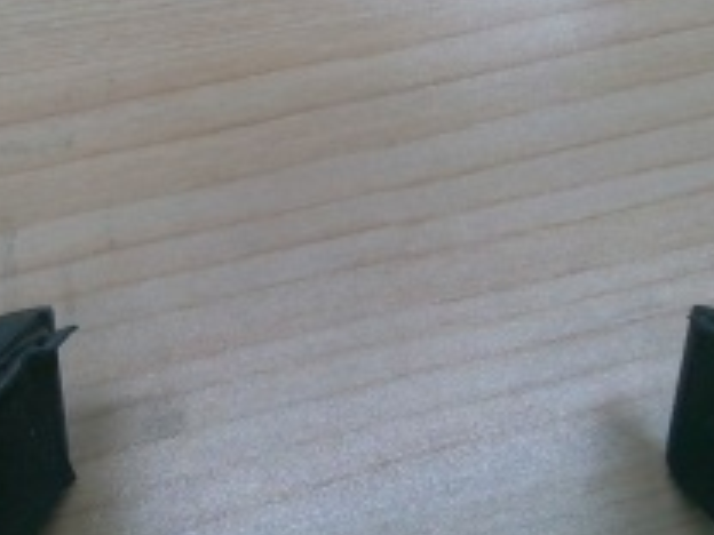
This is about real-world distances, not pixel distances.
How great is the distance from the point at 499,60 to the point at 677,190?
4.0cm

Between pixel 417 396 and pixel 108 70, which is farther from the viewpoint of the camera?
pixel 108 70

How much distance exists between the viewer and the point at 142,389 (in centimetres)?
10.7

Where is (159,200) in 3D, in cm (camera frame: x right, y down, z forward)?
(-3.3, -1.1, 12.4)

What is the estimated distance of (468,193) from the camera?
129mm

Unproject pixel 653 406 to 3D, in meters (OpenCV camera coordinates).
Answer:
(0.044, 0.021, 0.114)

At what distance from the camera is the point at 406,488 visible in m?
0.104

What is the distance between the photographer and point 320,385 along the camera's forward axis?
4.33 inches

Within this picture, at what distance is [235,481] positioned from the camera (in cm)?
10.2

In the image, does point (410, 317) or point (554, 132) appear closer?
point (410, 317)

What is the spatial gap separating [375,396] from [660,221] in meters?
0.058

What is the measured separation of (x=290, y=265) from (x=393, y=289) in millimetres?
17

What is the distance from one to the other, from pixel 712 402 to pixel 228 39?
4.08 inches

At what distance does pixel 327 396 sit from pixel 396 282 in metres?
0.022

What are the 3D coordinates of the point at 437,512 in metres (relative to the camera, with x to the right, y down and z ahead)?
(0.011, 0.034, 0.103)

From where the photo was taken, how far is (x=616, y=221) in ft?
0.424

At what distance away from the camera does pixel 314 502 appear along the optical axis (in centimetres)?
10.2

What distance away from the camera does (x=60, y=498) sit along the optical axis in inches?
3.87

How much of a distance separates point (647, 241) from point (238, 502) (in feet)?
0.257

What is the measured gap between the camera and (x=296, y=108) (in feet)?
0.445
